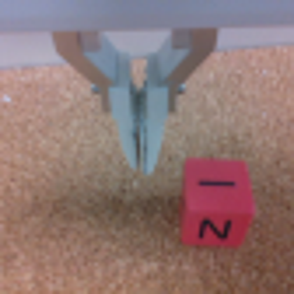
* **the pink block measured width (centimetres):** 3.5
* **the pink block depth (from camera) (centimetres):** 18.6
